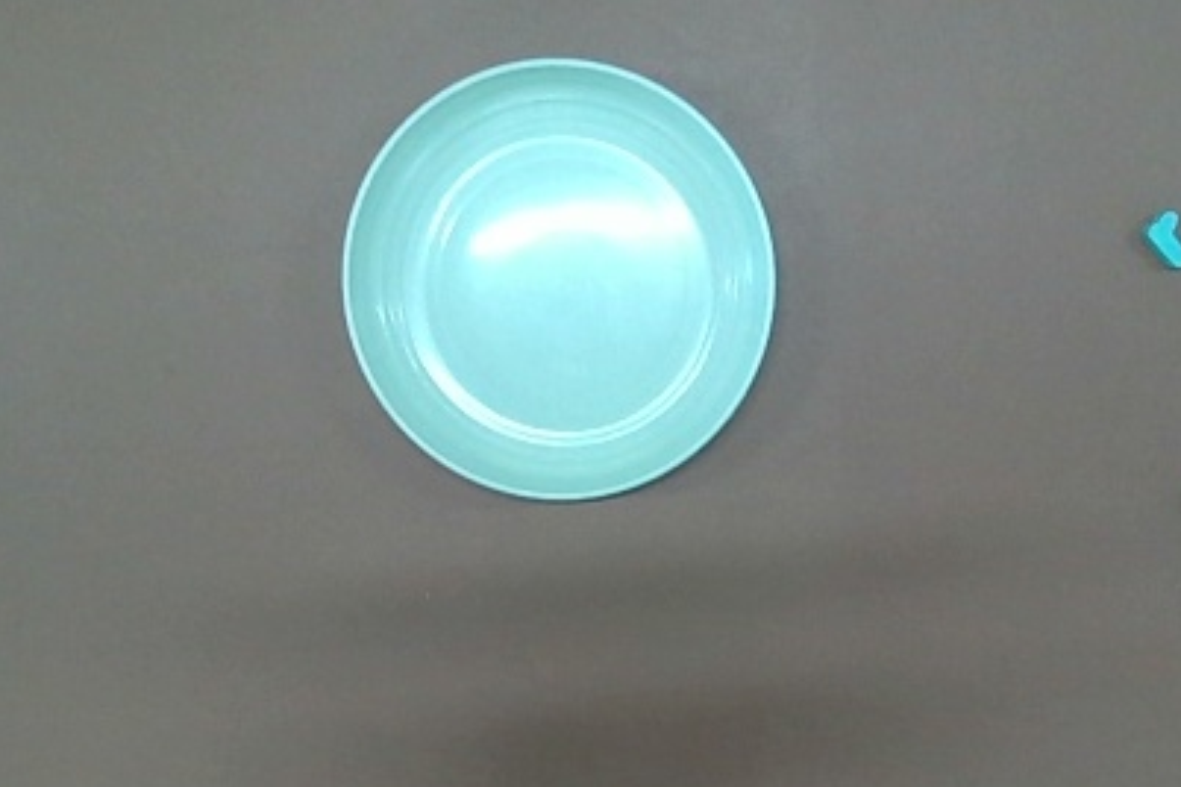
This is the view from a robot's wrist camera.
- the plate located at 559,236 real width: 19.7 cm
